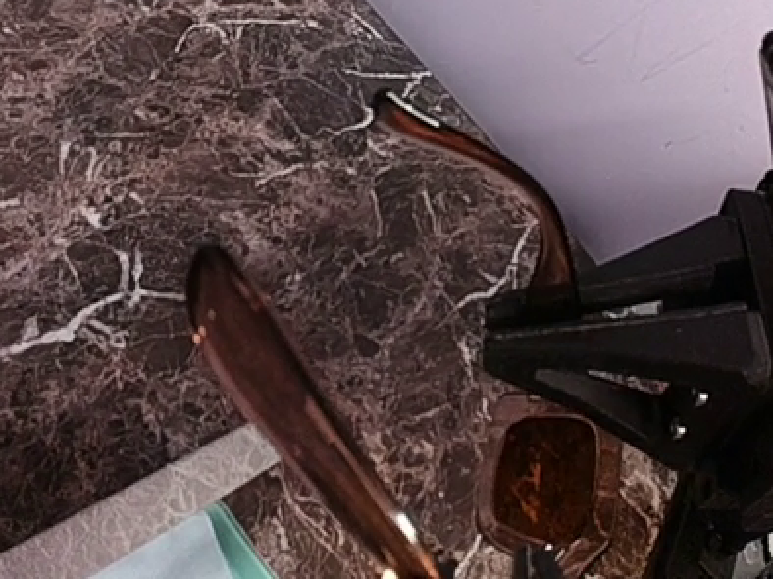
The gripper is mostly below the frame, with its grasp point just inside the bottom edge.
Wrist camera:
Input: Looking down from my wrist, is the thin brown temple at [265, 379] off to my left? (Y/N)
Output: Y.
